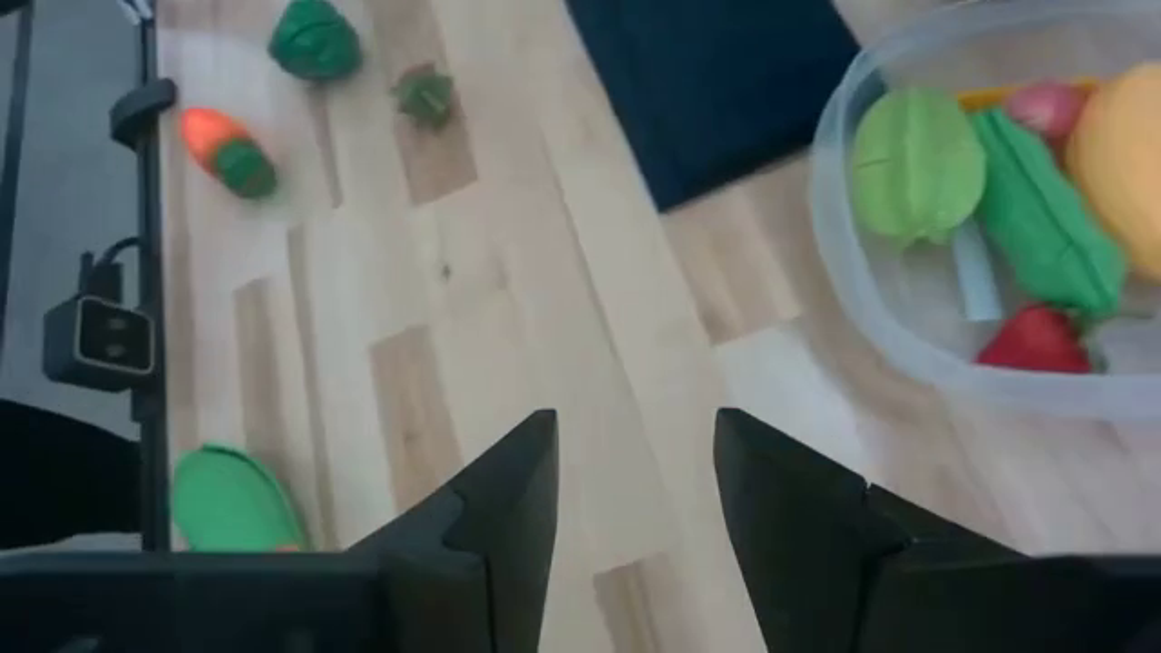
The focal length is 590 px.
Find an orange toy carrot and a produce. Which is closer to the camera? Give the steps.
Orange toy carrot: pixel (224, 147), depth ≈ 36.6 cm
Produce: pixel (917, 160), depth ≈ 23.6 cm
Depths: 23.6 < 36.6
Answer: produce
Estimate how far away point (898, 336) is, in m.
0.21
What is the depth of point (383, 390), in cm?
32.4
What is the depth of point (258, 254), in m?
0.38
